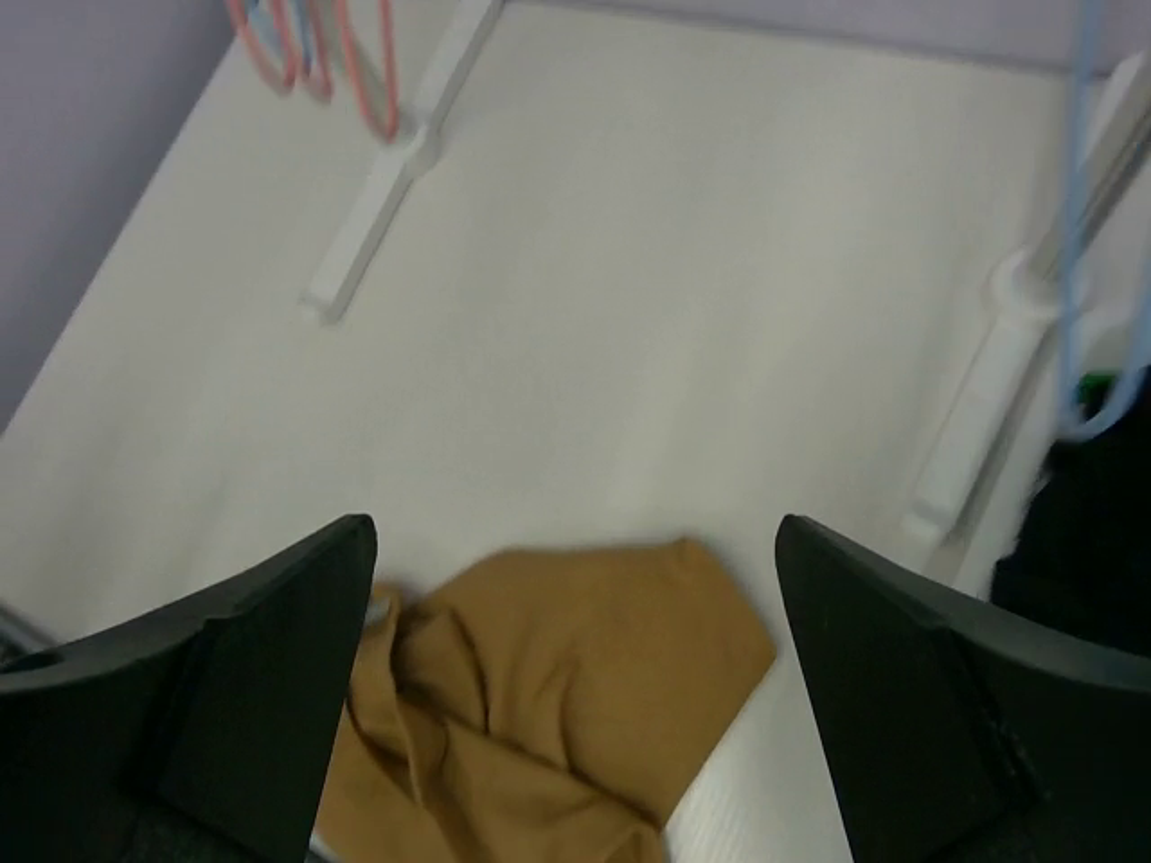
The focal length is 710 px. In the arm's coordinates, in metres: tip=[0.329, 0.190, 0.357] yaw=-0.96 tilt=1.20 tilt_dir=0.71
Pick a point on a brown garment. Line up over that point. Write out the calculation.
Brown garment: at (533, 718)
Going straight down, the gripper lands at: (708, 625)
Offset right in the image ≈ -0.119 m
Offset up in the image ≈ -0.057 m
Image right, in the arm's axes = (cos(yaw), sin(yaw)) = (cos(-0.96), sin(-0.96)) = (0.574, -0.819)
Image up, in the arm's axes = (-sin(yaw), cos(yaw)) = (0.819, 0.574)
Move = offset right × image right + offset up × image up = -0.119 × (0.574, -0.819) + (-0.057) × (0.819, 0.574) = (-0.115, 0.065) m
Target = tip + move = (0.329, 0.190) + (-0.115, 0.065) = (0.214, 0.255) m
Distance to move = √((-0.115)² + 0.065²) = 0.132 m
Already lined up (within 0.02 m)? 0.132 ≥ 0.02, so no
